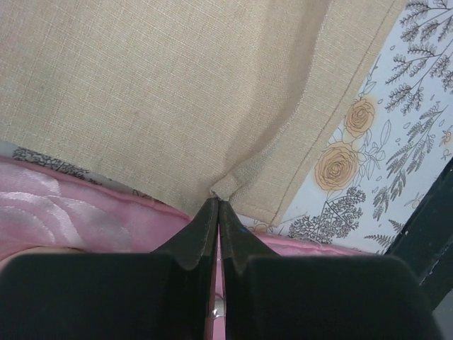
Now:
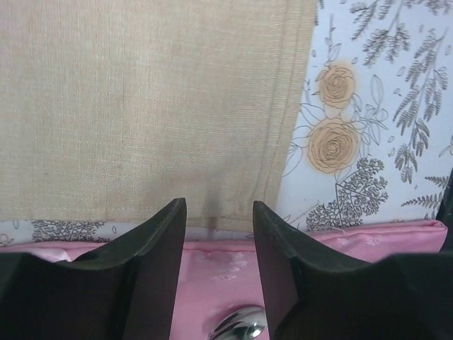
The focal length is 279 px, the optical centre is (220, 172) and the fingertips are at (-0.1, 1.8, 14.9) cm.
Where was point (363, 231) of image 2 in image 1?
[334, 249]
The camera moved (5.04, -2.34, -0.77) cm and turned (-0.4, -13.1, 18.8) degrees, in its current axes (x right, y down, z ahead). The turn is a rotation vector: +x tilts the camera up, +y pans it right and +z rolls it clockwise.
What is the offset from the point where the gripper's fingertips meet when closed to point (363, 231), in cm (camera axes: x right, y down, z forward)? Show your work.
Same point in image 1: (334, 249)
Lens distortion: small
Without the rotation = (334, 249) rotated by (0.4, 13.1, -18.8) degrees = (439, 200)
Disparity in x = 439 - 363 = 76 px
Pixels from centre = 439 - 220 = 219 px
Depth = (focal length * move right - pixels from centre * move ahead) / disparity = (279 * 5.04 - 219 * (-0.77)) / 76 = (1406.16 - (-168.63)) / 76 = 1574.79 / 76 = 20.7 cm
Right of the camera = (x - centre x) * depth / focal length = (363 - 220) * 20.7 / 279 = 10.6 cm
Down from the camera = (y - centre y) * depth / focal length = (231 - 172) * 20.7 / 279 = 4.4 cm
Offset = (right, down, depth) - fingertips = (10.6, 4.4, 20.7) - (-0.1, 1.8, 14.9) = (10.7, 2.6, 5.8) cm
Between the fingers? no
